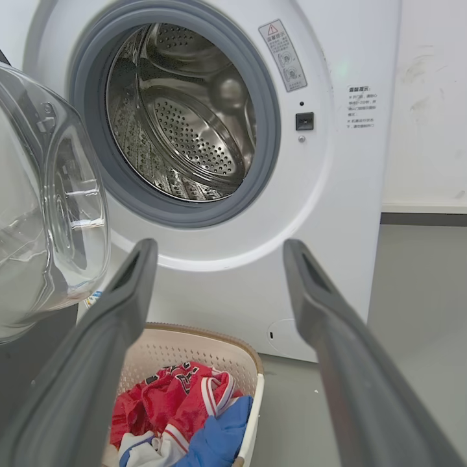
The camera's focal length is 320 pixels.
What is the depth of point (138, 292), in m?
0.092
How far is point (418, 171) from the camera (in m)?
0.928
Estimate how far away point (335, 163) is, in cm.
40.5
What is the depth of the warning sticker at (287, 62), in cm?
36.0
